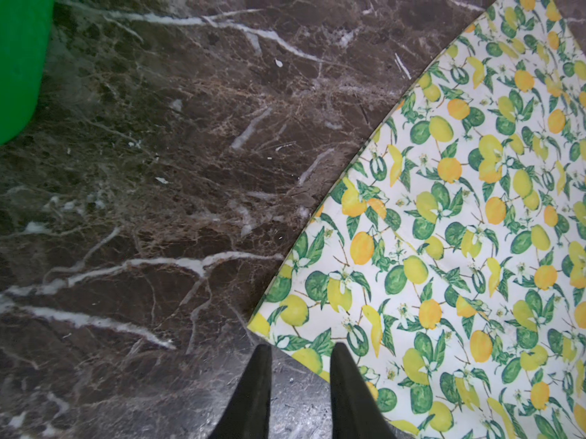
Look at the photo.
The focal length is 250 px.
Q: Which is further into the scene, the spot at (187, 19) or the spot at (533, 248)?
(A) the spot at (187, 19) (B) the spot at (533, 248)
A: (B)
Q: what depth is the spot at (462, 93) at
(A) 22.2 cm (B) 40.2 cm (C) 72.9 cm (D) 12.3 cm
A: (A)
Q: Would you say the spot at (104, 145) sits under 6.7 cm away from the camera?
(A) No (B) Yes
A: (A)
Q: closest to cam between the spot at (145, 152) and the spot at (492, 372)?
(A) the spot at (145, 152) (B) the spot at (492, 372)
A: (A)
